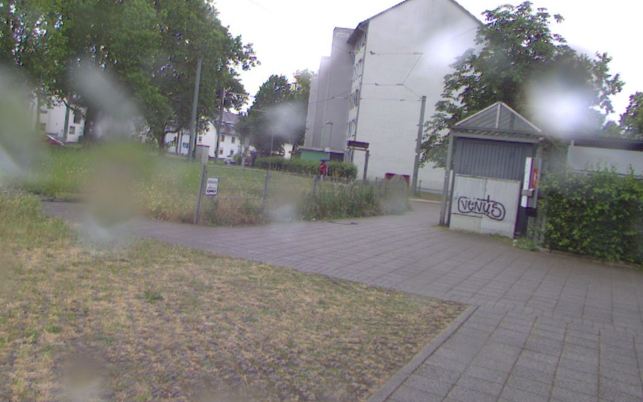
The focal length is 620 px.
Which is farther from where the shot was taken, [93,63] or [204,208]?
[93,63]

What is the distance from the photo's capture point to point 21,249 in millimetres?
7094

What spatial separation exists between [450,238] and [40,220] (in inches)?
334

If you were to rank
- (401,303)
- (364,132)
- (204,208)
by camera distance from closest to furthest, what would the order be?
(401,303)
(204,208)
(364,132)

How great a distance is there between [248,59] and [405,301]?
42556mm

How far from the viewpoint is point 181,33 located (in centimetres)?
4189

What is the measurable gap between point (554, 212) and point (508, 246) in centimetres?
128

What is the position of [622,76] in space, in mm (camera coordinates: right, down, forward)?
(31450, -12875, 69971)

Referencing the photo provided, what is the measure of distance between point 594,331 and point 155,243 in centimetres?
557

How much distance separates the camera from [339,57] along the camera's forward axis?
63587 mm

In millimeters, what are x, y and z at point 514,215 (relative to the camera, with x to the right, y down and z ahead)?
(4648, 321, 16008)

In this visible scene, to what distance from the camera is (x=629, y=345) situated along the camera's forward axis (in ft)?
21.6

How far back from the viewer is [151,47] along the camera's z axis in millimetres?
32865

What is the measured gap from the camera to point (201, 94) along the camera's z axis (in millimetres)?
44890

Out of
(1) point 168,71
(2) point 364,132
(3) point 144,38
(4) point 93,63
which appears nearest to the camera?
(3) point 144,38

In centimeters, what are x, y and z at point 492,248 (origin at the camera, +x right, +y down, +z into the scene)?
(329, 88, 1279)

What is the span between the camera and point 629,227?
1267 cm

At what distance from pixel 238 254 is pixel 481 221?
9066 mm

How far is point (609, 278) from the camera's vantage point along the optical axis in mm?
10869

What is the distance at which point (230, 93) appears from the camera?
56673 millimetres

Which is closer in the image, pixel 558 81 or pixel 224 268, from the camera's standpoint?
pixel 224 268

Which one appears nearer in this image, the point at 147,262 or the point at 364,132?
the point at 147,262

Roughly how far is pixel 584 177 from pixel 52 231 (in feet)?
33.4
